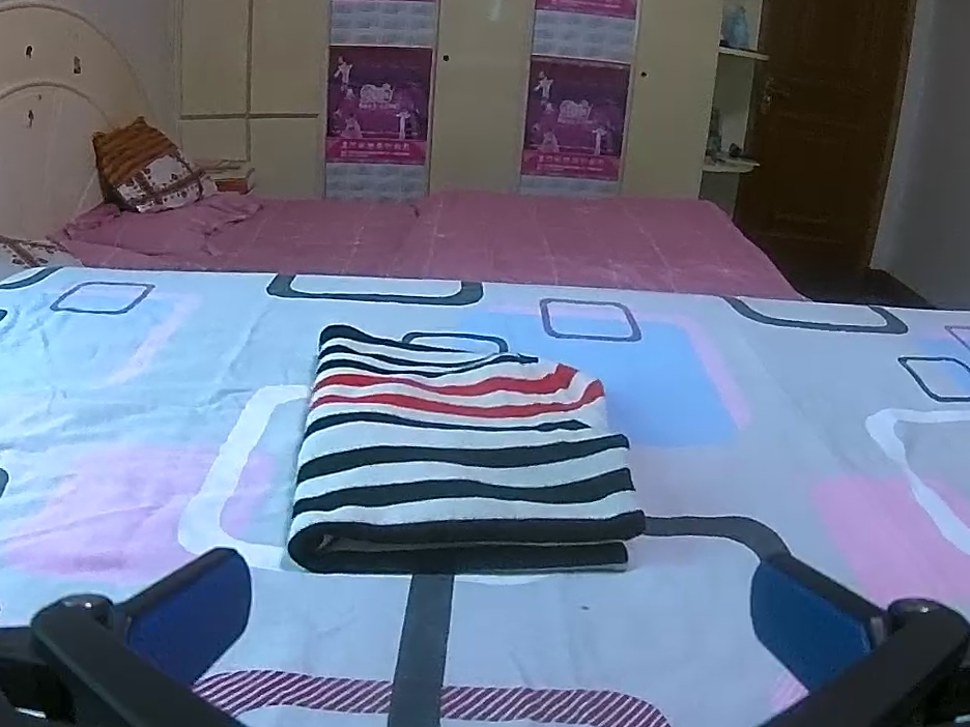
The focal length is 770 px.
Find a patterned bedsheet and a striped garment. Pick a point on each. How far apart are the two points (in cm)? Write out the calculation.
Patterned bedsheet: at (87, 430), depth ≈ 53.9 cm
Striped garment: at (432, 458), depth ≈ 49.2 cm
Offset in the image plane ≈ 28.1 cm
Depth offset = 53.9 − 49.2 = 4.7 cm
Total distance = √(offset in the image plane² + depth offset²) = √(28.1² + 4.7²) = 28.5 cm
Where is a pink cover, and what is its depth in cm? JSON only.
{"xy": [490, 238], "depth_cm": 188.0}
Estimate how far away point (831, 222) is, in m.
3.49
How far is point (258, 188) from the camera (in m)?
2.74
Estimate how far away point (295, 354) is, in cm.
70.4
